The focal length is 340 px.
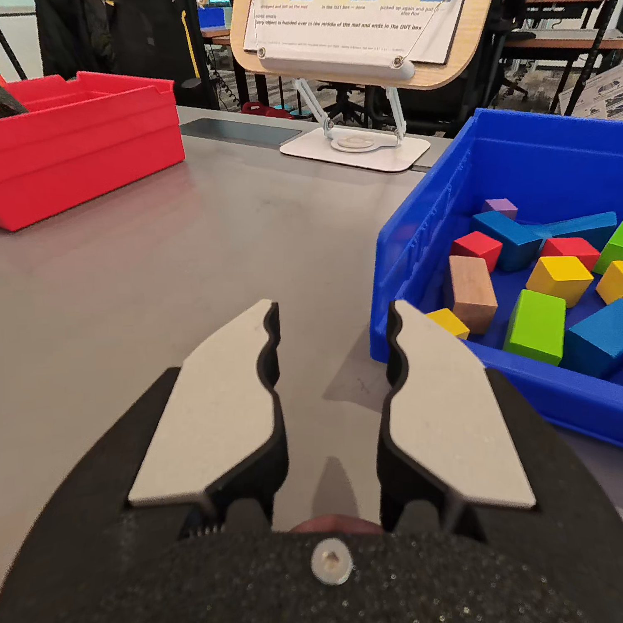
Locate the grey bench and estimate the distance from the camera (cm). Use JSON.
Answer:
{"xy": [109, 297], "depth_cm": 31.2}

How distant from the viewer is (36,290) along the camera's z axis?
32.4 cm

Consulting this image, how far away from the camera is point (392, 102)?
1.559 ft

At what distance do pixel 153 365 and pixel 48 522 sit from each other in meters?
0.200

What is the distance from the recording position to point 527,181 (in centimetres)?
34.7

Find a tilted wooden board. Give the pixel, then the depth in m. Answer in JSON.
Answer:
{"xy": [369, 7], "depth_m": 0.417}

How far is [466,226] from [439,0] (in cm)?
25.3

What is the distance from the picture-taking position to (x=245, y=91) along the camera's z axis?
302.8 cm

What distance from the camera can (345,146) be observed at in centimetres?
56.8

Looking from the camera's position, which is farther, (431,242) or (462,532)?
(431,242)

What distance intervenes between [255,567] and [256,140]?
0.698 metres

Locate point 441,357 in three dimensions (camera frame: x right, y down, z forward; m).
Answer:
(0.038, 0.013, 0.093)

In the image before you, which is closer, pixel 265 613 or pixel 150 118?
pixel 265 613

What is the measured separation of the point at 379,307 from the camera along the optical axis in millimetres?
184

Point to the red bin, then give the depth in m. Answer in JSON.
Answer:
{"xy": [66, 154], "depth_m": 0.424}

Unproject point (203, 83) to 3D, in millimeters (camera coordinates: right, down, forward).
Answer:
(-354, -764, 1208)

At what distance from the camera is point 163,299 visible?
1.003 ft

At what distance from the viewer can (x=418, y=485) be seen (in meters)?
0.064

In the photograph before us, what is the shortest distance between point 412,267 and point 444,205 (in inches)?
3.20

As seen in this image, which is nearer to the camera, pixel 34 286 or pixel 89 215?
pixel 34 286

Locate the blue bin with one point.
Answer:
(542, 405)
